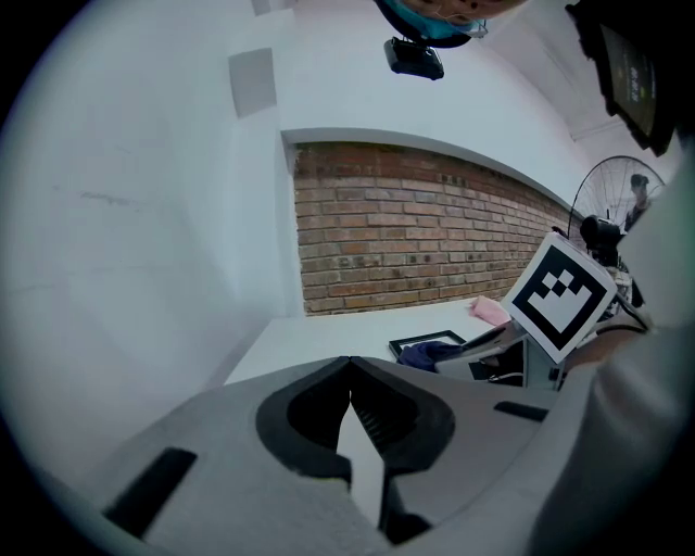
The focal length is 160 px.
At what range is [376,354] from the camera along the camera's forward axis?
0.982ft

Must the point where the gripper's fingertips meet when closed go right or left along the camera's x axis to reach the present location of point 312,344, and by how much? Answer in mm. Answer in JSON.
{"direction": "left", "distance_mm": 88}

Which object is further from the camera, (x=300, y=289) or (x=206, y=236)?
(x=300, y=289)

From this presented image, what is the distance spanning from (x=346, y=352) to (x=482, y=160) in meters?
1.093

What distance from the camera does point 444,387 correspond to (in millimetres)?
62

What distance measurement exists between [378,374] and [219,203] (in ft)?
1.789

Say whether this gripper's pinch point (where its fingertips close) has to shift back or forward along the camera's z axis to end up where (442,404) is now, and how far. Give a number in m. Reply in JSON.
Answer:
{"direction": "back", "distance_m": 0.060}

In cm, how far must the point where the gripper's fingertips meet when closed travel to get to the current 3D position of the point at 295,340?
30.3

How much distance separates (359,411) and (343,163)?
0.808 metres

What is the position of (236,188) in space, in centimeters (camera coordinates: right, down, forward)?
(-34.7, -27.5, 41.6)

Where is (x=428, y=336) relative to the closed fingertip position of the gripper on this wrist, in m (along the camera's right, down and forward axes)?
(0.167, 0.076, 0.216)

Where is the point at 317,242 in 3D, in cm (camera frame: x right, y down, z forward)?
(-12.8, -14.3, 67.4)

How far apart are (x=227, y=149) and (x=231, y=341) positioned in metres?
0.588

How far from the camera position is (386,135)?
530 millimetres

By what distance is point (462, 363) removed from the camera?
0.138m

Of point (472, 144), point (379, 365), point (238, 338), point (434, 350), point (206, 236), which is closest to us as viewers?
point (379, 365)

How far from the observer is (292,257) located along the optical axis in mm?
628

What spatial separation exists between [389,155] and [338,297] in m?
0.703

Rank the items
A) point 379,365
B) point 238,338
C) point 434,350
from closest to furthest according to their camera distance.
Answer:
point 379,365 < point 434,350 < point 238,338

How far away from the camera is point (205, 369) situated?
26.3cm

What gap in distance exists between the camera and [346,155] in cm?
63.7

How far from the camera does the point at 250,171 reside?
0.416m

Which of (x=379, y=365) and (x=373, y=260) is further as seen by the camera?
(x=373, y=260)

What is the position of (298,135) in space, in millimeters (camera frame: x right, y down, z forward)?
(-192, -546, 501)

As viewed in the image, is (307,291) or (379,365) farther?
(307,291)

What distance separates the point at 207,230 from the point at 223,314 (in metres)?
0.221

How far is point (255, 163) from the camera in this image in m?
0.416
